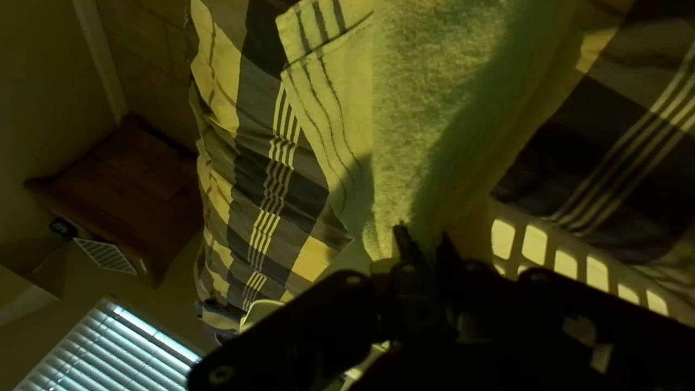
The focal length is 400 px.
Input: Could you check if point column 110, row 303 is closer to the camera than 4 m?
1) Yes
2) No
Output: 1)
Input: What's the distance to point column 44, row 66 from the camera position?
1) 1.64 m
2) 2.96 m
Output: 1)
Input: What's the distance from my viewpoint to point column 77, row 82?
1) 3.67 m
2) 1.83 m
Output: 2)
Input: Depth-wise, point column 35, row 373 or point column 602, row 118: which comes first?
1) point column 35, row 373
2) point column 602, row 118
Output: 2)
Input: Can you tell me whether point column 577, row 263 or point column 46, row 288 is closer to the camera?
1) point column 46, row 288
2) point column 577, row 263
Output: 2)
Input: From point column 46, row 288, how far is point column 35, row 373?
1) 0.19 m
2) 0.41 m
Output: 2)
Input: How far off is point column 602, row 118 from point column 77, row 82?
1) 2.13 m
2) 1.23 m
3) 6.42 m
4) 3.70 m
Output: 1)
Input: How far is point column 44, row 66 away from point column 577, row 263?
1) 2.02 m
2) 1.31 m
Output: 1)
